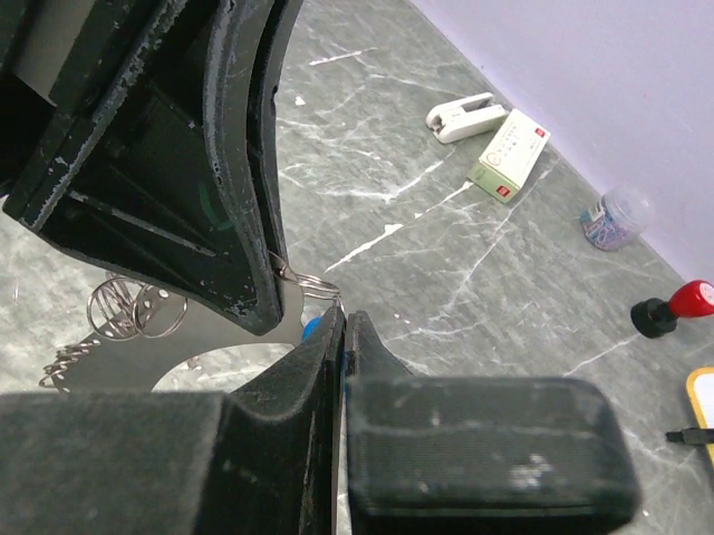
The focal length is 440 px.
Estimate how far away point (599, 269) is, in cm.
49.9
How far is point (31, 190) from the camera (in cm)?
11.4
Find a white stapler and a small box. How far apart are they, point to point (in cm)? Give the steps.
White stapler: at (470, 116), depth: about 51.0 cm
Small box: at (502, 169), depth: about 47.3 cm
Difference across the image: about 7.5 cm
Depth difference = 51.0 - 47.3 = 3.7 cm
Distance = sqrt(difference across the image^2 + depth difference^2) = sqrt(7.5^2 + 3.7^2) = 8.4 cm
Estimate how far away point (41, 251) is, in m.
0.325
